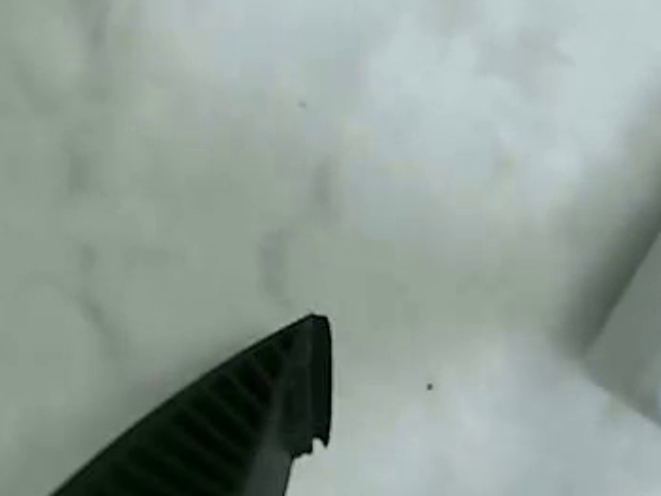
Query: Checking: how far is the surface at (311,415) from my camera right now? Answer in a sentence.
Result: The depth is 12.0 cm.
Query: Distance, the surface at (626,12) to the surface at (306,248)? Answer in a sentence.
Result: They're about 6.1 cm apart.
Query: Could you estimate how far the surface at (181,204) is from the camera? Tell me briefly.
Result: 13.5 cm, roughly.
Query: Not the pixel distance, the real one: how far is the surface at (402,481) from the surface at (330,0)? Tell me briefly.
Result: roughly 7.7 cm
